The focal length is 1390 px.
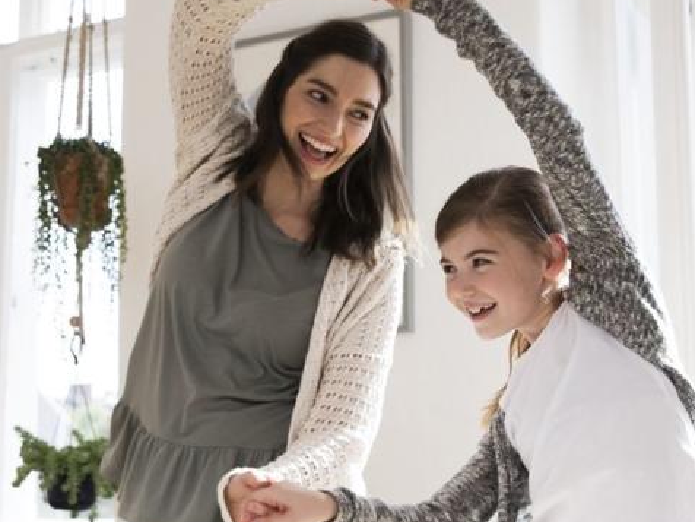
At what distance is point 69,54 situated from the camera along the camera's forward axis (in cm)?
388

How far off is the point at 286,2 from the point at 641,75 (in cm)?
82

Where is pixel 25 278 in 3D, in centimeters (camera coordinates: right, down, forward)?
(-92, 5, 395)

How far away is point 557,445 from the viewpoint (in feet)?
5.06

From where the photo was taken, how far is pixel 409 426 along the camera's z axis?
2799mm

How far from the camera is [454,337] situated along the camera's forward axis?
279 cm

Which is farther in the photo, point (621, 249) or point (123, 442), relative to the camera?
point (123, 442)

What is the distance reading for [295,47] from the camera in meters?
1.89

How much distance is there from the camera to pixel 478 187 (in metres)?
1.66

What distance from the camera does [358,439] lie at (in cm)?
173

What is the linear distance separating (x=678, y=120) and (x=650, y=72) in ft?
0.82

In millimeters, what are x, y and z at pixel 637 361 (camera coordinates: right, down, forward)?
(320, 111, 1551)

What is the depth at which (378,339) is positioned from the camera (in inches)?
70.6

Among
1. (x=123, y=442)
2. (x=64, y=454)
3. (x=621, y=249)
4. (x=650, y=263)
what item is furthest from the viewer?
(x=64, y=454)

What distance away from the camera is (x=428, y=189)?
2.85 metres

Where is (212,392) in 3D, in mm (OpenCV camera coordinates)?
(-174, 169, 1783)

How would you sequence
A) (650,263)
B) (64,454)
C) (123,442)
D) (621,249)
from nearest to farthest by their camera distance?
(621,249) < (123,442) < (650,263) < (64,454)

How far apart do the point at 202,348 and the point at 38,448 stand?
5.51ft

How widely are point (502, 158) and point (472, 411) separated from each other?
20.0 inches

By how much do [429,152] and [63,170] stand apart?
861 mm

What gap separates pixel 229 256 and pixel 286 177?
0.15m

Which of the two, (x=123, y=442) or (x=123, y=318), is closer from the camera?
(x=123, y=442)

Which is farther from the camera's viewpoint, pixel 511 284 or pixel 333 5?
pixel 333 5
